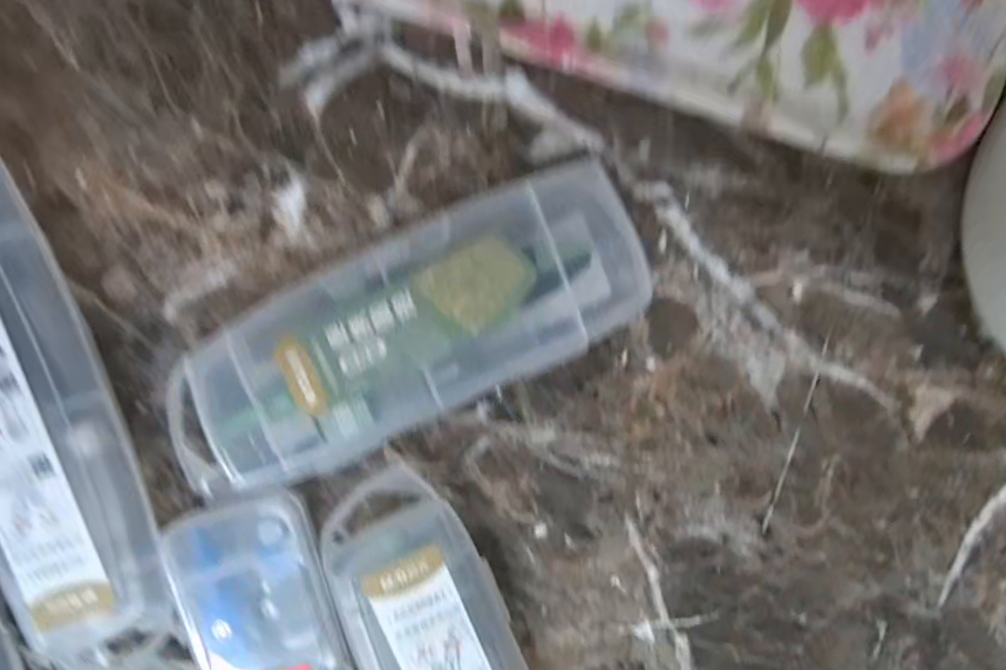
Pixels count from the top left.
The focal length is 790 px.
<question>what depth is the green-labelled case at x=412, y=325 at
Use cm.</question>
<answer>~21.4 centimetres.</answer>
